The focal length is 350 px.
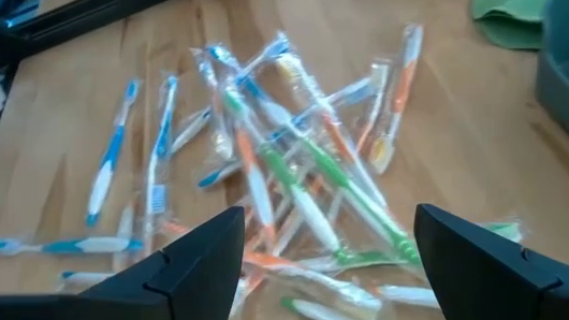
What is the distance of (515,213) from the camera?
0.243m

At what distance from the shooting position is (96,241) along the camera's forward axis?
1.069 ft

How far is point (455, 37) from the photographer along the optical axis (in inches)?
13.40

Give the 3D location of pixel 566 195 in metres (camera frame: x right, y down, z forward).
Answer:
(0.203, 0.026, 0.239)

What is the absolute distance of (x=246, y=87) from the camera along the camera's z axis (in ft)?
1.216

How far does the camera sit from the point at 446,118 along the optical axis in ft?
0.979

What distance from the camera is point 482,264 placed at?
0.231ft

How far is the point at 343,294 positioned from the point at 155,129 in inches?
10.87

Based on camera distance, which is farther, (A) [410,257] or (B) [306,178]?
(B) [306,178]

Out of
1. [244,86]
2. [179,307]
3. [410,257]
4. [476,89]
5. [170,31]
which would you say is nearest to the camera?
[179,307]

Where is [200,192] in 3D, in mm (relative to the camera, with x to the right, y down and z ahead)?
(-79, 31, 333)

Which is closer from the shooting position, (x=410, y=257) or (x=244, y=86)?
(x=410, y=257)

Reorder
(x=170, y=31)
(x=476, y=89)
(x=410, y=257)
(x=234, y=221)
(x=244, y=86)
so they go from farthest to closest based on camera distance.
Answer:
(x=170, y=31), (x=244, y=86), (x=476, y=89), (x=410, y=257), (x=234, y=221)

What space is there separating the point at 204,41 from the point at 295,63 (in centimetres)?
19.2

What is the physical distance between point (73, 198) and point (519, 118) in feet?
1.438

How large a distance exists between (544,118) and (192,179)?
0.314m

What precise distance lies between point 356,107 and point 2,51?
568 mm

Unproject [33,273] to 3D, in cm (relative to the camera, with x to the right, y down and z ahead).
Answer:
(-24.0, 10.9, 34.4)

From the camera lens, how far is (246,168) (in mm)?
304

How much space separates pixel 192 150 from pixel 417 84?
23.2cm

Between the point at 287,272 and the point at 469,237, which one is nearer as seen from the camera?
the point at 469,237

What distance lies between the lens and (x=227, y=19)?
46.8 centimetres

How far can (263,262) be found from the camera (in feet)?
0.844
